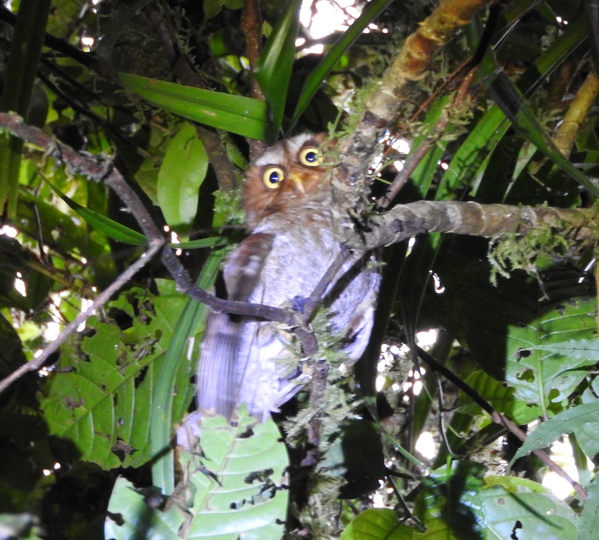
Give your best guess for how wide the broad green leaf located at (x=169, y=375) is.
2.4 cm

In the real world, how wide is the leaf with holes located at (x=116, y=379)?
11.1 cm

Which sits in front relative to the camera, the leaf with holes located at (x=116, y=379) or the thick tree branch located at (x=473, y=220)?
The thick tree branch

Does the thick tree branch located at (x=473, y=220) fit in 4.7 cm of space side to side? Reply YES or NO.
YES

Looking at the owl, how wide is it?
11.2 cm

